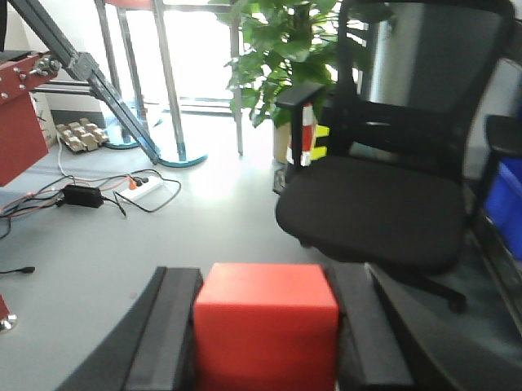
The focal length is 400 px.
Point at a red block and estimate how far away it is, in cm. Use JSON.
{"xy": [267, 318], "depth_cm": 8.5}
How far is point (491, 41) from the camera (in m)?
1.041
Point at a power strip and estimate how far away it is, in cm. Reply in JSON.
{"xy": [155, 182], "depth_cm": 204.4}
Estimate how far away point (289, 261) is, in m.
1.561
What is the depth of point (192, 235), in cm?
171.4
